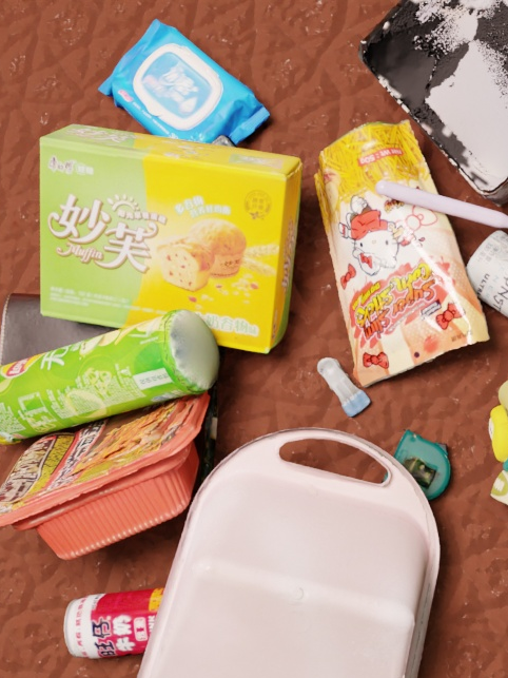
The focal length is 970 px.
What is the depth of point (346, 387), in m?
0.836
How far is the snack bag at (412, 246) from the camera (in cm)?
83.3
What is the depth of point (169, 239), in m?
0.787
